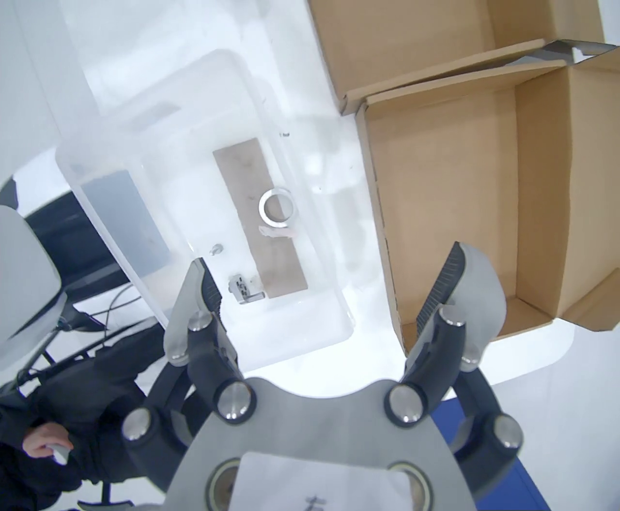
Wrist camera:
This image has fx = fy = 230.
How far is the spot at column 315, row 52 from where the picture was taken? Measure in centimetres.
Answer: 25.7 centimetres.
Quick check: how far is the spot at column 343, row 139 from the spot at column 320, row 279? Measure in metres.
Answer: 0.194 metres.
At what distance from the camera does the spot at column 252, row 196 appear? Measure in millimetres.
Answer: 304 millimetres.
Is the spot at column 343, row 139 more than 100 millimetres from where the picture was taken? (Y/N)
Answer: Y.
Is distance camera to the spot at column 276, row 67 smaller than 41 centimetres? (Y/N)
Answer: Y.
